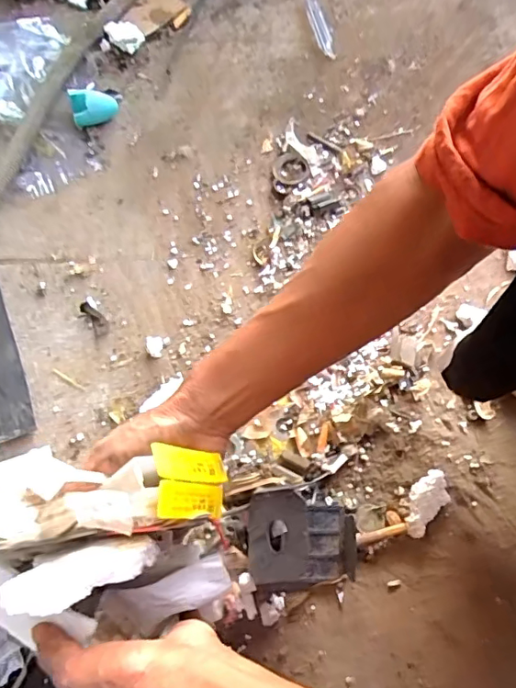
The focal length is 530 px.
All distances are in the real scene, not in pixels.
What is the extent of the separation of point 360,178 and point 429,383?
9.60 inches

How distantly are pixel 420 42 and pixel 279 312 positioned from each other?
0.506 m

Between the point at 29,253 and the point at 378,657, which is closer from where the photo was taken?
the point at 378,657

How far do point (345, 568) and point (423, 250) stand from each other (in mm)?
290

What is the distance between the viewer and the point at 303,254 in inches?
22.40

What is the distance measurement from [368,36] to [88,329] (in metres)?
0.493

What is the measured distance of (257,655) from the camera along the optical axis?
1.426 ft

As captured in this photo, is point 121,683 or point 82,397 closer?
point 121,683

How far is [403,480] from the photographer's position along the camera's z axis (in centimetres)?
47.4

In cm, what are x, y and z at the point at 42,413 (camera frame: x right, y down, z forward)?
(-20.2, 6.9, 52.6)

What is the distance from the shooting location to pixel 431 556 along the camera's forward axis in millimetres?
449

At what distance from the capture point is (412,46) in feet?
2.169

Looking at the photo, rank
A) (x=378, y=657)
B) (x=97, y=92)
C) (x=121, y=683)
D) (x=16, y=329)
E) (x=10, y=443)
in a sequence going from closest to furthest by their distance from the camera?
(x=121, y=683) < (x=378, y=657) < (x=10, y=443) < (x=16, y=329) < (x=97, y=92)

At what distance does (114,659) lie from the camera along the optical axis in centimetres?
29.0

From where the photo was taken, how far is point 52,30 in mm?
678

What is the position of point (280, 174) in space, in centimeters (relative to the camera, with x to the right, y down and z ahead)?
(2.8, -18.3, 60.1)

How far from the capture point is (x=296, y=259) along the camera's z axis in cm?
56.8

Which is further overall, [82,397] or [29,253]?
[29,253]

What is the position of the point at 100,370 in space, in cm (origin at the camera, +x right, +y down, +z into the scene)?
(-15.1, 2.9, 53.6)

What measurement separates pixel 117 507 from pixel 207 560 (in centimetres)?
11.1

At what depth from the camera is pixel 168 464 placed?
31.8 centimetres

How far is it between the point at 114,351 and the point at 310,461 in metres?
0.223

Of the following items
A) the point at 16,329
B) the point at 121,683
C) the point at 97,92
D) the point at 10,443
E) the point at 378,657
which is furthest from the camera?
the point at 97,92
